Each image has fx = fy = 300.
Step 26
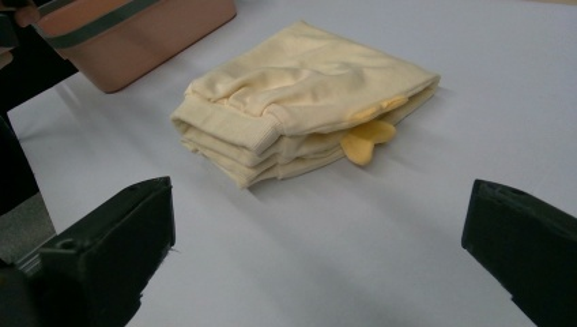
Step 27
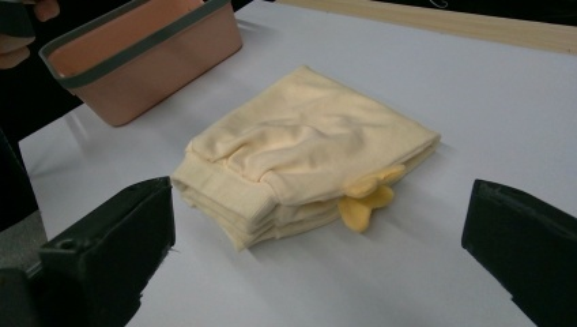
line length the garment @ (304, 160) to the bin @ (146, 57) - 298 millimetres
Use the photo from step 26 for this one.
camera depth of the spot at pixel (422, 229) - 193 millimetres
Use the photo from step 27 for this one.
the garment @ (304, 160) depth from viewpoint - 218 millimetres
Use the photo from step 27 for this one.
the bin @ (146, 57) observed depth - 391 millimetres
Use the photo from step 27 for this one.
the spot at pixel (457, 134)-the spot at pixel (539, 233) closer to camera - The spot at pixel (539, 233)
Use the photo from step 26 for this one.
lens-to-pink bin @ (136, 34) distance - 390 millimetres
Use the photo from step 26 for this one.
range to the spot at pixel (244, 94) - 235 millimetres
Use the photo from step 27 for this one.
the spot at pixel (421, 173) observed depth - 253 millimetres
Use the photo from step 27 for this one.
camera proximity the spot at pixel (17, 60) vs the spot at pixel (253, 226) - The spot at pixel (253, 226)
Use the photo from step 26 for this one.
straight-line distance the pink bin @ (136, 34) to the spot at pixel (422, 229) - 410 millimetres
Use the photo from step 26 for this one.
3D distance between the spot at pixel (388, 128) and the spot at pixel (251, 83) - 115 millimetres
